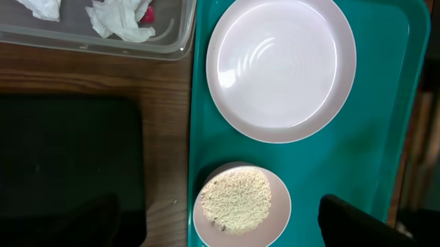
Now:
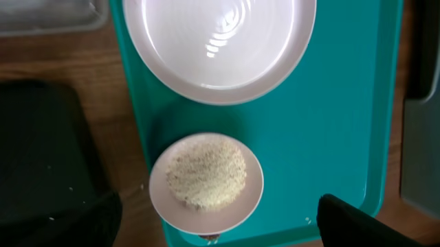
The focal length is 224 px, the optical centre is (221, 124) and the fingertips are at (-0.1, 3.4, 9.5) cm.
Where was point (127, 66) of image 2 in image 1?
[195, 97]
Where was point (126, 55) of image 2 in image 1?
[196, 88]
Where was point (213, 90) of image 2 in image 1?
[258, 128]
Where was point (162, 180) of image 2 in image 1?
[199, 199]
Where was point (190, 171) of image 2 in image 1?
[223, 195]
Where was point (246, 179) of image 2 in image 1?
[270, 209]
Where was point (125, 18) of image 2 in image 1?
[204, 58]
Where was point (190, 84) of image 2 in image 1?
[241, 120]
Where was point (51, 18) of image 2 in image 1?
[140, 45]
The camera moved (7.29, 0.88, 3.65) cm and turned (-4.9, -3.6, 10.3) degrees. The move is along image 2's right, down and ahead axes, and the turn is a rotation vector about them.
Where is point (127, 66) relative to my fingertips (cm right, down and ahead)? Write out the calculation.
Match in image 1: (195, 97)
Lens distortion: small
Corrected for the turn = (195, 97) rotated by (4.9, 3.6, -10.3) degrees = (203, 82)
Shift in x = 203 − 127 = 76 px
Pixels from centre = 203 − 221 = -18 px
Depth = (focal length × move right − pixels from centre × move ahead) / shift = (224 × 7.29 − (-18) × 3.65) / 76 = (1632.96 − (-65.7)) / 76 = 1698.66 / 76 = 22.4 cm
Right of the camera = (x − centre x) × depth / focal length = (127 − 221) × 22.4 / 224 = -9.4 cm
Down from the camera = (y − centre y) × depth / focal length = (66 − 124) × 22.4 / 224 = -5.8 cm
From the fingertips = (right, down, depth) − fingertips = (-9.4, -5.8, 22.4) − (-0.1, 3.4, 9.5) = (-9.3, -9.2, 12.9) cm
Would closing now pinch that exact spot? no
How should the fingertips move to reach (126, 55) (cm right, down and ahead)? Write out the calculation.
Match in image 1: (196, 88)
Lens distortion: small
Corrected for the turn = (196, 88) rotated by (4.9, 3.6, -10.3) degrees = (202, 72)
Shift in x = 202 − 126 = 76 px
Pixels from centre = 202 − 221 = -19 px
Depth = (focal length × move right − pixels from centre × move ahead) / shift = (224 × 7.29 − (-19) × 3.65) / 76 = (1632.96 − (-69.35)) / 76 = 1702.31 / 76 = 22.4 cm
Right of the camera = (x − centre x) × depth / focal length = (126 − 221) × 22.4 / 224 = -9.5 cm
Down from the camera = (y − centre y) × depth / focal length = (55 − 124) × 22.4 / 224 = -6.9 cm
From the fingertips = (right, down, depth) − fingertips = (-9.5, -6.9, 22.4) − (-0.1, 3.4, 9.5) = (-9.4, -10.3, 12.9) cm
Would closing now pinch that exact spot? no
